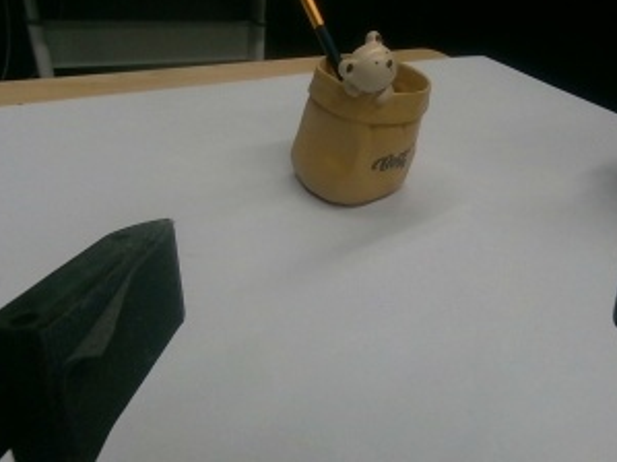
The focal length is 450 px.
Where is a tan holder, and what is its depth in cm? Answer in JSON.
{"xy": [353, 147], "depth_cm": 27.0}
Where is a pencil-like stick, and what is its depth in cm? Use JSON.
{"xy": [308, 3], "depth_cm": 27.4}
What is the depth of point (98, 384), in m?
0.06
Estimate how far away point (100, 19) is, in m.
1.49
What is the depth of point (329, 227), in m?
0.28
